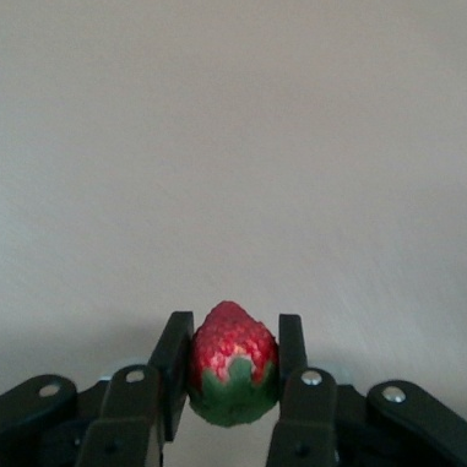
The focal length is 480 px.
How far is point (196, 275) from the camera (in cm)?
23.2
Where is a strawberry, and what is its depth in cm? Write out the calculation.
Position in the image: (232, 374)
Edge pixels: (232, 302), (232, 424)
Size in pixels = 424 - 302 = 122 px
Actual size ≈ 3.5 cm
Distance from the camera = focal length * actual size / size in pixels = 480 * 3.5 / 122 = 13.8 cm
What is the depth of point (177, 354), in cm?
13.3
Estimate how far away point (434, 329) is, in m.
0.238
